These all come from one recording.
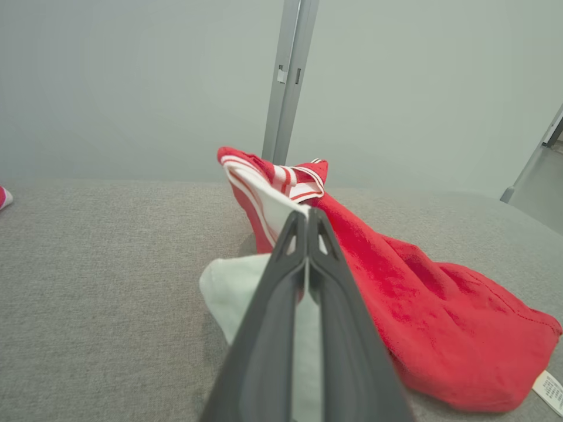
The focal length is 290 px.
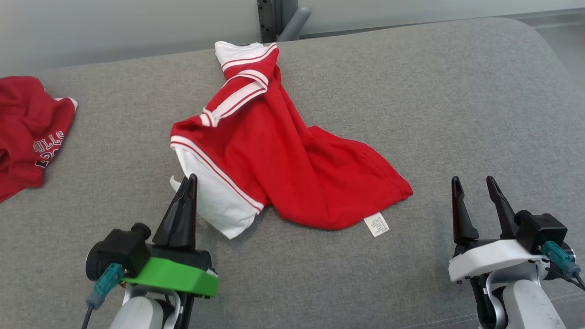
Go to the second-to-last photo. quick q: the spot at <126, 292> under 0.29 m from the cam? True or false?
True
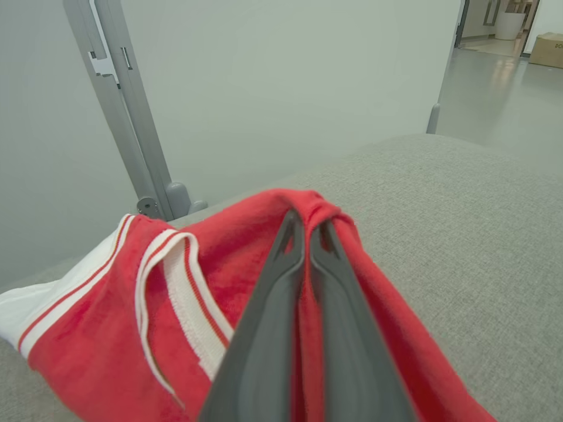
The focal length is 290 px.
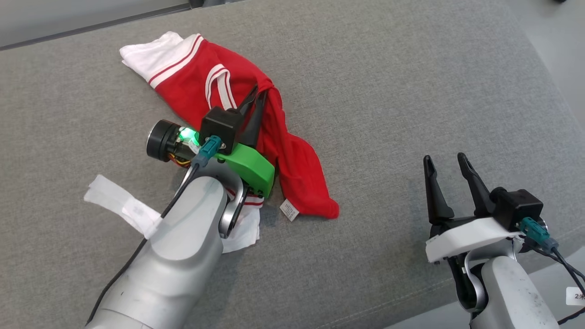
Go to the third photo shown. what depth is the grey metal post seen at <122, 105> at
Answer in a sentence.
I'd say 0.490 m.
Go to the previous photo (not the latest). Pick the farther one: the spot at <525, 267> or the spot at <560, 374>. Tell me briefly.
The spot at <525, 267>, by depth.
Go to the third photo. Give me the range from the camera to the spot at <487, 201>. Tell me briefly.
About 0.303 m from the camera.
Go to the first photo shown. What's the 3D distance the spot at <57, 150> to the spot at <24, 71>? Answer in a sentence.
They're about 0.155 m apart.
